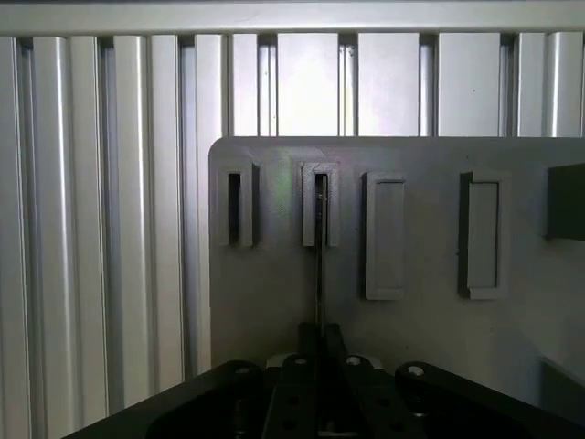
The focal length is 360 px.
[request] Need depth of the grey slotted holder plate at (274, 302) from the camera. Give it in centimetres. Answer in JSON.
[reply] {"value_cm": 17.2}
[request] Need depth of the ribbed aluminium counter at (90, 230) from the camera. Give it in centimetres. Answer in JSON.
[reply] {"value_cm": 18.0}
[request] Need depth of pixel (562, 374) from the camera. Give it in centimetres. Answer in JSON.
[reply] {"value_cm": 15.7}
[request] Need depth of pixel (15, 277) from the camera. Give it in centimetres. Answer in JSON.
[reply] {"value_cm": 18.1}
